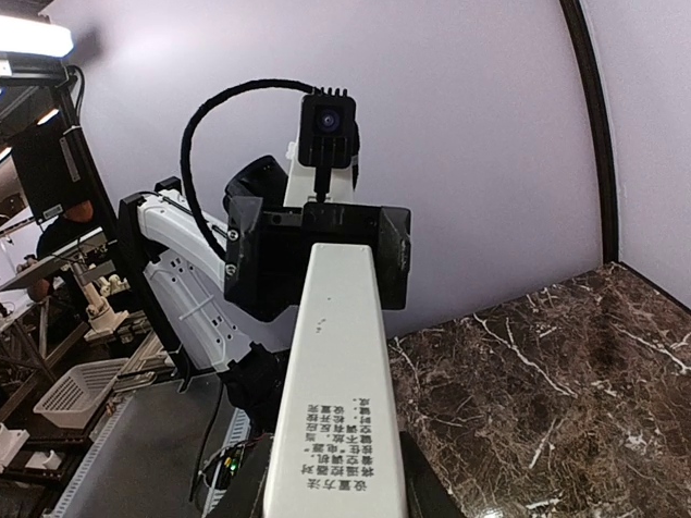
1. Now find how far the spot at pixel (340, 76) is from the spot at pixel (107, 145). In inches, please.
18.7 inches
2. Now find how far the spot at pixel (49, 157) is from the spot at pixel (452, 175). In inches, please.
34.9 inches
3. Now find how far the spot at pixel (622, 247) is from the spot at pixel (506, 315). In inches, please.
13.2 inches
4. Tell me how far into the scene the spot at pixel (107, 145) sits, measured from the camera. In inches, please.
24.3 inches
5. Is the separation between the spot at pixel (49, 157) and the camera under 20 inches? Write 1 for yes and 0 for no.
0
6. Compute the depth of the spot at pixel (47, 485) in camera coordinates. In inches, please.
19.9 inches
